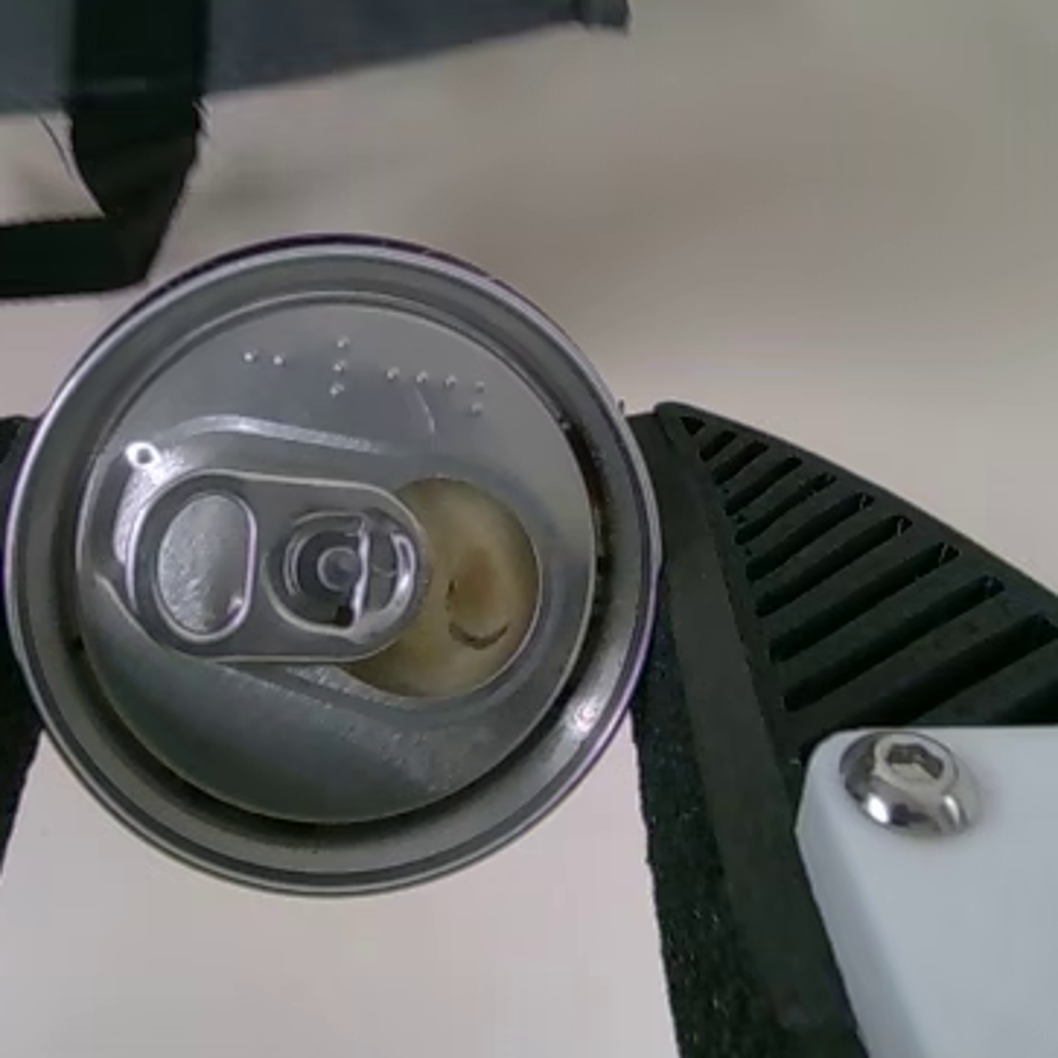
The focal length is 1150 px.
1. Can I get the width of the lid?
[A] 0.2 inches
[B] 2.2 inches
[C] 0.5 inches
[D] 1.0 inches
B
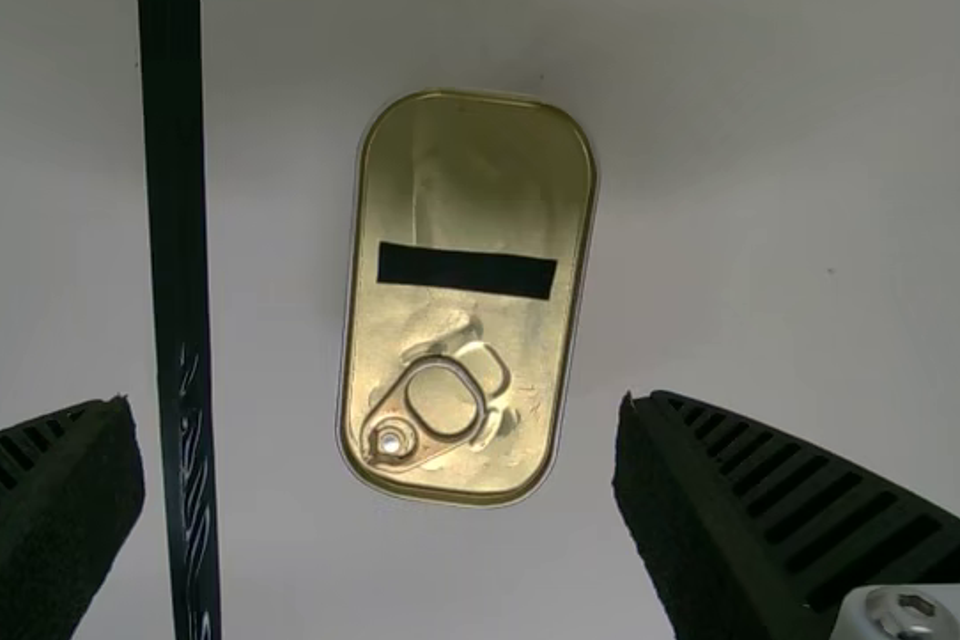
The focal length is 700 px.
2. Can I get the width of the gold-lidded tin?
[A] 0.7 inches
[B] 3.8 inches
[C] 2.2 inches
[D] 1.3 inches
C
